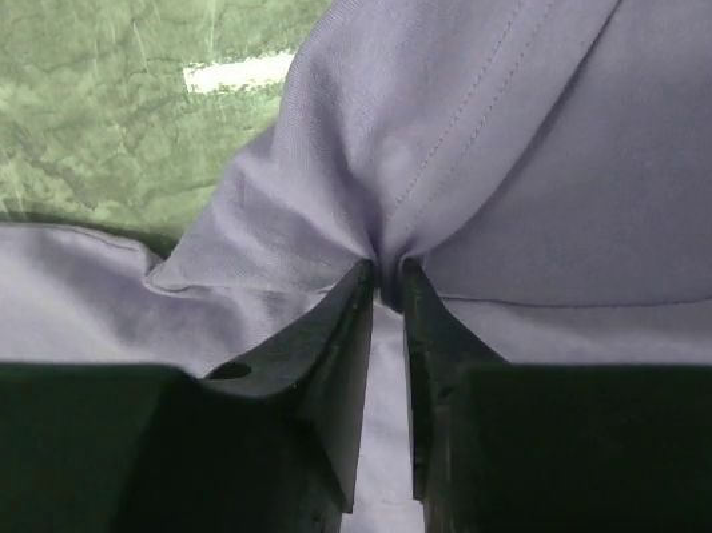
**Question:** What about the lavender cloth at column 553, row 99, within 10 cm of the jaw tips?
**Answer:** yes

